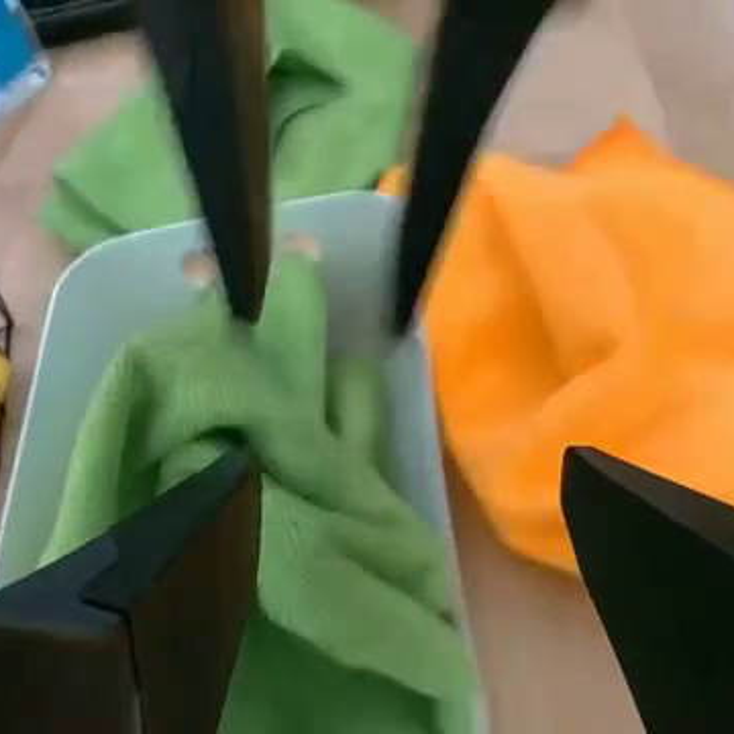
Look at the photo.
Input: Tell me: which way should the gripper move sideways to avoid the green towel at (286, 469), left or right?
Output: Right.
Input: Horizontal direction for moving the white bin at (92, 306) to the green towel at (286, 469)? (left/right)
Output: Right.
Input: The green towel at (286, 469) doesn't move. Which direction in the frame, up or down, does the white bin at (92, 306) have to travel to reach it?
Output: Down.
